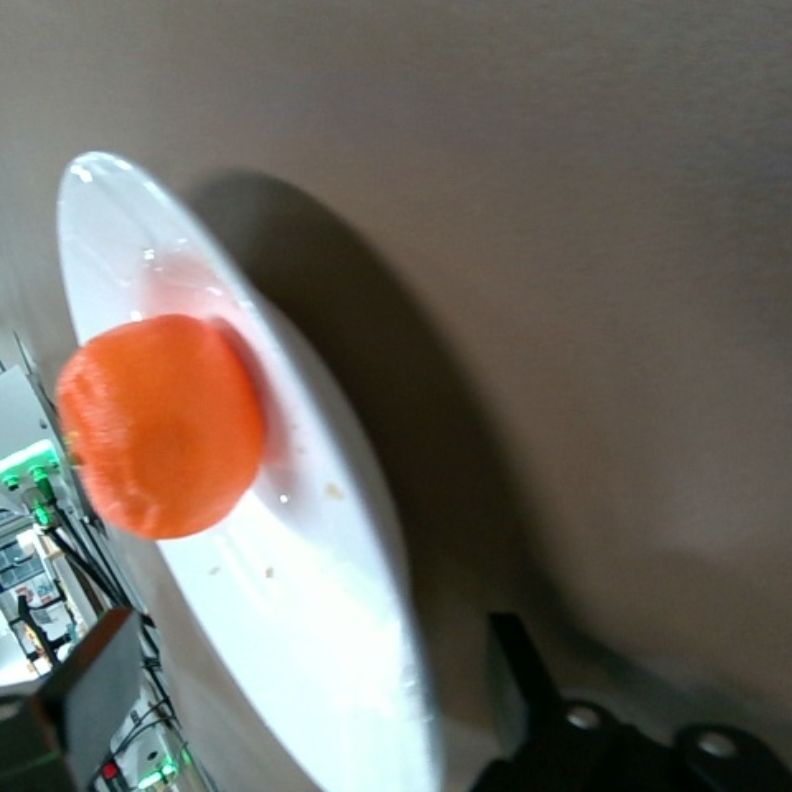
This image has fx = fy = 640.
Find the orange and give the pixel.
<164, 428>
plate visible?
yes
